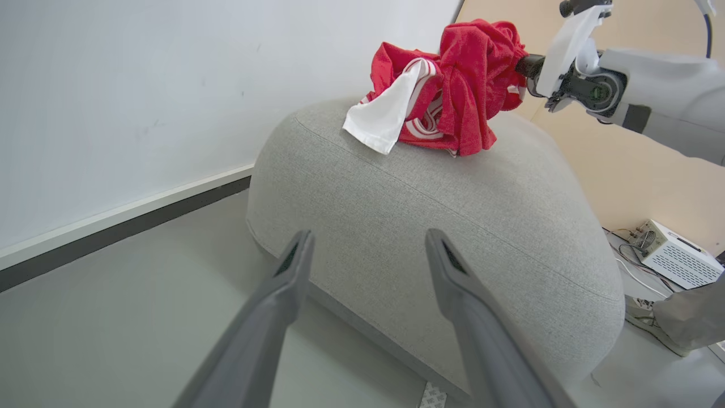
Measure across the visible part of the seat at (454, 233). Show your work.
True size: about 51.4 cm
Edges: (289, 115), (612, 346)
Apparent size = sqrt((612 - 289)^2 + (346 - 115)^2) = 397 px
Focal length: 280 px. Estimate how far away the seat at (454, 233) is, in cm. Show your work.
Depth = focal length * true size / apparent size = 280 * 51.4 / 397 = 36.3 cm
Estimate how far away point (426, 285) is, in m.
0.35
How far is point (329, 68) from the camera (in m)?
0.76
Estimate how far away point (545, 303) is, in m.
0.30
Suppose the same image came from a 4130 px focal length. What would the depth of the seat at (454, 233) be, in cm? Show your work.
Depth = focal length * true size / apparent size = 4130 * 51.4 / 397 = 534.7 cm
